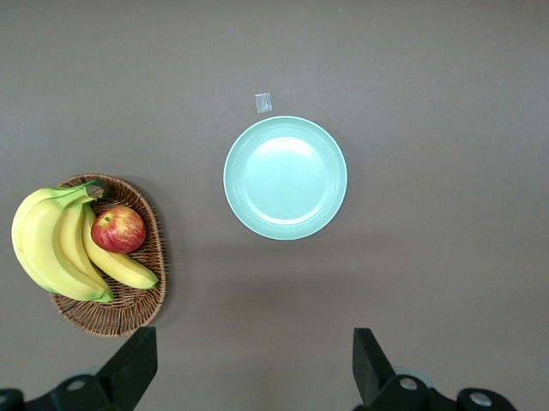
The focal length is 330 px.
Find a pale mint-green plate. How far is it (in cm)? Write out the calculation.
Location: (286, 178)
Edge pixels: (223, 178), (347, 178)
Apparent size = 347 - 223 = 124 px
Real size ≈ 19.9 cm
Depth = focal length · real size / apparent size = 330 · 19.9 / 124 = 53.0 cm
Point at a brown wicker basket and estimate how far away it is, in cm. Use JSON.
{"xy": [129, 313], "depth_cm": 57.2}
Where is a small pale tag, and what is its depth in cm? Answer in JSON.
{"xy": [262, 103], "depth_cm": 54.0}
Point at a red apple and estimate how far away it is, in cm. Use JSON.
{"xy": [118, 229], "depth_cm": 51.1}
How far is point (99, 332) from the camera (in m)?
0.56
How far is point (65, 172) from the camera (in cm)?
56.4
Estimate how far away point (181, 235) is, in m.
0.57
